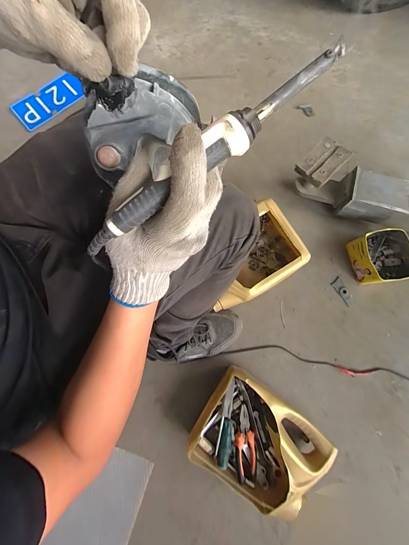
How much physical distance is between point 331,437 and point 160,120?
0.787 metres

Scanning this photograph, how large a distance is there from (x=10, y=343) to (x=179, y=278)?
197 mm

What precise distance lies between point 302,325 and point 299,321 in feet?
0.043

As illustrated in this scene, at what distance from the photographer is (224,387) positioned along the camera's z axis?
0.621m

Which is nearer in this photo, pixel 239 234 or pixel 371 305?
pixel 239 234

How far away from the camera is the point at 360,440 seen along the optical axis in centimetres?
67.9

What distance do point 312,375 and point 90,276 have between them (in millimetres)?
622

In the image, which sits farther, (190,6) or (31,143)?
(190,6)

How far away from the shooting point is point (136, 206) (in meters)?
0.178

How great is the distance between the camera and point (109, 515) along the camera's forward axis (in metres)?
0.724

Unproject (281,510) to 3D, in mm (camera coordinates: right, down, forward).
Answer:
(165, 492, 593)

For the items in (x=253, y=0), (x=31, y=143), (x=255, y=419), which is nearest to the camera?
(x=31, y=143)

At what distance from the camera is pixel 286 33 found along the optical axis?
819 mm

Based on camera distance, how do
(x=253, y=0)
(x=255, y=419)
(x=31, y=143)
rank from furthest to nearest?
(x=253, y=0) > (x=255, y=419) > (x=31, y=143)

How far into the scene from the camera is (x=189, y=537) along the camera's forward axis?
674mm

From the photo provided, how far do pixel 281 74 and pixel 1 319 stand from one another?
1.061 m

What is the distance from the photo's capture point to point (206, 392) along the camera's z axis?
0.699m

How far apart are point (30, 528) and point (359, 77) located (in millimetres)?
1271

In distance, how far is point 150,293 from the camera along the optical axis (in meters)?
0.248

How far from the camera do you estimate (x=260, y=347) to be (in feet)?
2.326

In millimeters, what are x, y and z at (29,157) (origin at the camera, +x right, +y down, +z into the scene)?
(-233, -158, 324)

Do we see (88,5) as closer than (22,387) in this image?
Yes

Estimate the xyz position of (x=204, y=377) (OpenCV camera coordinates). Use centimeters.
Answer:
(0.4, 26.8, 70.7)
